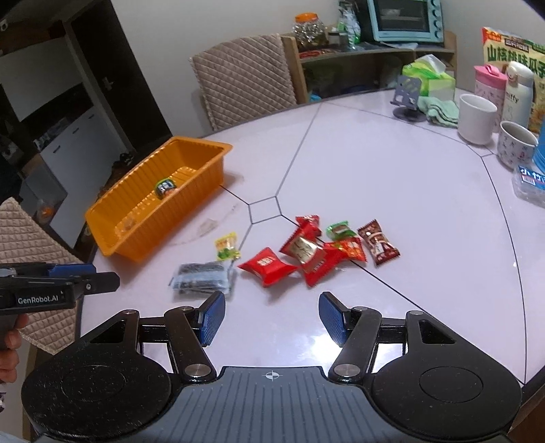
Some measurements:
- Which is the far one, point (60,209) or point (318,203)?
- Point (60,209), by depth.
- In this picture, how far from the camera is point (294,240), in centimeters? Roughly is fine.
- Depth: 29 centimeters.
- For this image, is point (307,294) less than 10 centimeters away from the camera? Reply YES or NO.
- NO
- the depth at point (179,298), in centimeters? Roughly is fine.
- Depth: 32 centimeters.
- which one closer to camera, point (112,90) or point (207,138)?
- Closer: point (207,138)
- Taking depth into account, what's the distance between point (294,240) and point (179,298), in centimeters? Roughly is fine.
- I'd say 17 centimeters.
